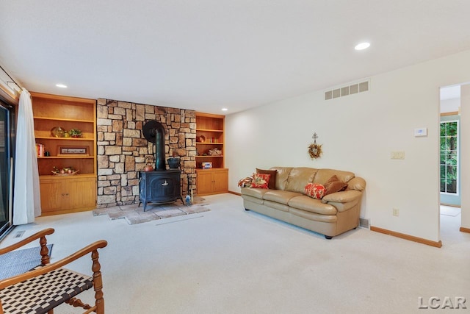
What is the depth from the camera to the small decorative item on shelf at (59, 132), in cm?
502.3
